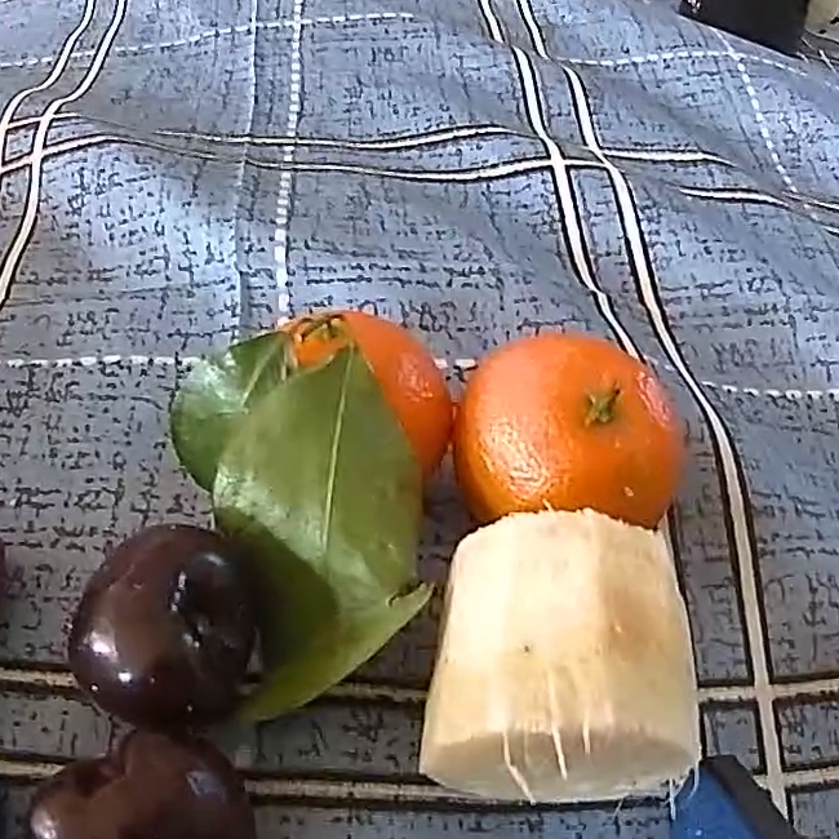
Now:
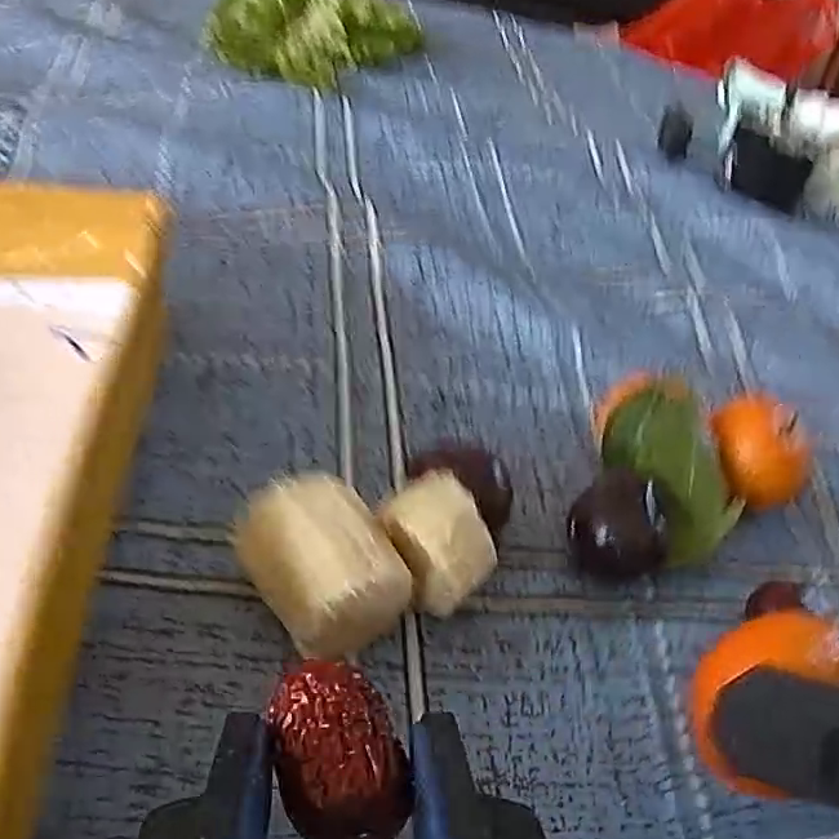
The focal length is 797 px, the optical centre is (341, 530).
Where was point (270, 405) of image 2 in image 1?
out of view
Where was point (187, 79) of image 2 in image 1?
out of view
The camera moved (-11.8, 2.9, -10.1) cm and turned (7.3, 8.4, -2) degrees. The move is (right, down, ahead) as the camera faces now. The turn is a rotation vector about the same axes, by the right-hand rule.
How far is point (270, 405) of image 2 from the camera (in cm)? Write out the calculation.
Match in image 1: out of view, so can't triangulate
Depth by eye ≈ 23.3 cm
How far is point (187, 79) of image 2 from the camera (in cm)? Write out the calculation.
Match in image 1: out of view, so can't triangulate
Depth by eye ≈ 38.4 cm
